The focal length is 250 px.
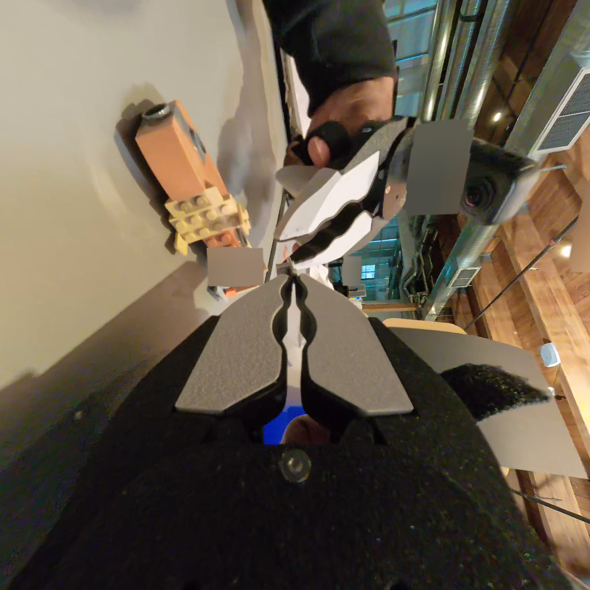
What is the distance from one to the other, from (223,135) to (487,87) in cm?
548.8

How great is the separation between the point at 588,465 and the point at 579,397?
0.993 m

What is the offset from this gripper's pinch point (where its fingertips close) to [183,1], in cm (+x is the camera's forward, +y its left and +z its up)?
(0.1, 6.6, 16.3)

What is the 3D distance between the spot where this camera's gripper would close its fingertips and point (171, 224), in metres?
0.071

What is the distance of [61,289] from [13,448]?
0.045m

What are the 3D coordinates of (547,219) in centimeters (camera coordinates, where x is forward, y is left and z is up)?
(330.2, -337.1, 101.0)

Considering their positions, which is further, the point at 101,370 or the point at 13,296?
the point at 101,370

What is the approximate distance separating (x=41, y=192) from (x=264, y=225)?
0.193m

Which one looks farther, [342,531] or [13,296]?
[13,296]

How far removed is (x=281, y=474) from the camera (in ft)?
0.160

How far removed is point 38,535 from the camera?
70 millimetres

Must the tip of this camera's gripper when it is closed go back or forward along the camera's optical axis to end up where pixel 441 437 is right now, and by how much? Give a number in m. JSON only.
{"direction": "back", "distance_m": 0.085}

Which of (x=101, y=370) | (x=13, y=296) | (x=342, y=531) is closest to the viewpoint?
(x=342, y=531)

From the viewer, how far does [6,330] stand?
6.6 cm

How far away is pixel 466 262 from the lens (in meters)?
4.014

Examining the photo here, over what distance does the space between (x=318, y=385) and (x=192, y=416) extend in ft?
0.110

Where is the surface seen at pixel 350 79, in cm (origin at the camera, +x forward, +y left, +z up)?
(20.1, -4.5, 17.4)

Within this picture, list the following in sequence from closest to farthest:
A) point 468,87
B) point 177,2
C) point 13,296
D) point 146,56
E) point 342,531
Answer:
1. point 342,531
2. point 13,296
3. point 146,56
4. point 177,2
5. point 468,87

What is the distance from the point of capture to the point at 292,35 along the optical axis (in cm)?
20.1

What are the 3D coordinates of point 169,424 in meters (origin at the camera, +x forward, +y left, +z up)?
(0.060, 0.030, -0.031)

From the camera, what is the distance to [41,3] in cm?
7.8

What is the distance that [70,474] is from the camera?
0.079m

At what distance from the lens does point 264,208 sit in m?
0.261

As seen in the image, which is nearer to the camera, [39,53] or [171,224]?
[39,53]

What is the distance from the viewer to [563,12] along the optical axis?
2.640 meters

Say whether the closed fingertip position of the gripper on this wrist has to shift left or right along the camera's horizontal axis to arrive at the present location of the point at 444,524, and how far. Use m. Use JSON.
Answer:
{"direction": "right", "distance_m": 0.026}

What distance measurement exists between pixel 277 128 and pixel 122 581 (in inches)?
15.03
